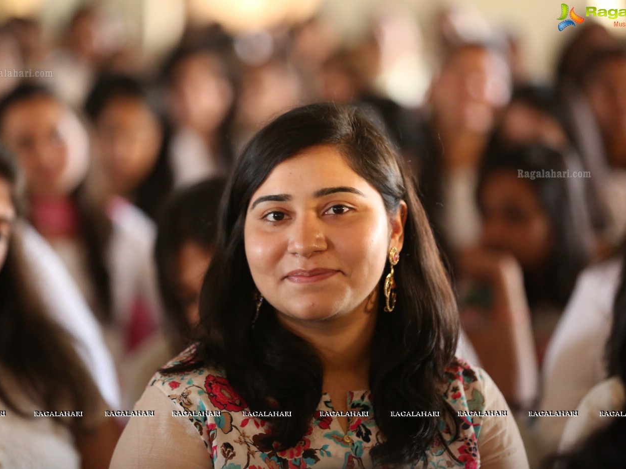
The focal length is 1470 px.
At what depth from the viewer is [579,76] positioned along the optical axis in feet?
22.7

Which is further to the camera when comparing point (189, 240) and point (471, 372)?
point (189, 240)

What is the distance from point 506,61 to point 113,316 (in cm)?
431

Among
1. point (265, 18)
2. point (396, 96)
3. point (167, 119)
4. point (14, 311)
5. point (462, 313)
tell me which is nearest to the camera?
point (14, 311)

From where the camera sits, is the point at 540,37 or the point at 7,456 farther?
the point at 540,37

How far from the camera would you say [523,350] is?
13.2 ft

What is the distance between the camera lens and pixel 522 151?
4.88 m

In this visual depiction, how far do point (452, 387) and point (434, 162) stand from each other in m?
3.03

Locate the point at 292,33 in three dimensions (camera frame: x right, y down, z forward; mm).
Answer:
(-160, -1536, 11236)

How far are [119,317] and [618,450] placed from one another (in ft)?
9.72

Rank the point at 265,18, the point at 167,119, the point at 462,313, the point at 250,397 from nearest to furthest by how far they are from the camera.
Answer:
the point at 250,397
the point at 462,313
the point at 167,119
the point at 265,18

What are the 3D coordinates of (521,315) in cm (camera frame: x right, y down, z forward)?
(60, 24, 425)

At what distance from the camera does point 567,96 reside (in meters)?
6.20

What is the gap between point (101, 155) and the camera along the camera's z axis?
19.7ft

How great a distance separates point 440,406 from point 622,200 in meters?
3.02

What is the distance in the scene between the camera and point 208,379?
95.6 inches

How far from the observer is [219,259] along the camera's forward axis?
266 cm

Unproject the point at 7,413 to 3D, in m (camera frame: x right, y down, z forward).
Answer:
(-0.58, 0.34, 2.81)

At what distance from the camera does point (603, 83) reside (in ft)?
20.2

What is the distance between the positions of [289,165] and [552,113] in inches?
152

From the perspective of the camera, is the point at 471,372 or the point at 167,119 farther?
the point at 167,119

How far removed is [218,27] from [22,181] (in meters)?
7.04

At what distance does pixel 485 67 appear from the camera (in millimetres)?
6506
